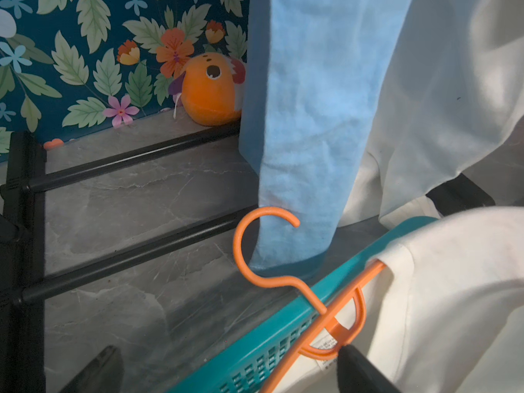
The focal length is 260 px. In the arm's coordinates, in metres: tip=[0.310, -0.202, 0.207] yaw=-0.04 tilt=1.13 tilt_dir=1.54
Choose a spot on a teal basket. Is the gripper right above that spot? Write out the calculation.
Teal basket: pixel (236, 363)
Where the gripper would land: (234, 389)
Error right in the image: about 0.002 m
Error up in the image: about 0.012 m
Image right, in the arm's axes = (cos(yaw), sin(yaw)) = (cos(-0.04), sin(-0.04)) = (0.999, -0.040)
Image up, in the arm's axes = (-sin(yaw), cos(yaw)) = (0.040, 0.999)
Move = error right * image right + error up * image up = 0.002 * (0.999, -0.040) + 0.012 * (0.040, 0.999) = (0.002, 0.012) m
Target = tip + move = (0.310, -0.202) + (0.002, 0.012) = (0.312, -0.190) m
Length of the move = sqrt(0.002^2 + 0.012^2) = 0.012 m
Lined up (within 0.02 m)? 0.012 < 0.02, so yes
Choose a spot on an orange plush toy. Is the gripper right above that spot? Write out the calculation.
Orange plush toy: pixel (212, 86)
Where the gripper would land: (234, 389)
Error right in the image: about -0.033 m
Error up in the image: about 0.358 m
Image right, in the arm's axes = (cos(yaw), sin(yaw)) = (cos(-0.04), sin(-0.04)) = (0.999, -0.040)
Image up, in the arm's axes = (-sin(yaw), cos(yaw)) = (0.040, 0.999)
Move = error right * image right + error up * image up = -0.033 * (0.999, -0.040) + 0.358 * (0.040, 0.999) = (-0.019, 0.359) m
Target = tip + move = (0.310, -0.202) + (-0.019, 0.359) = (0.291, 0.157) m
Length of the move = sqrt((-0.019)^2 + 0.359^2) = 0.360 m
Lined up (within 0.02 m)? 0.360 >= 0.02, so no
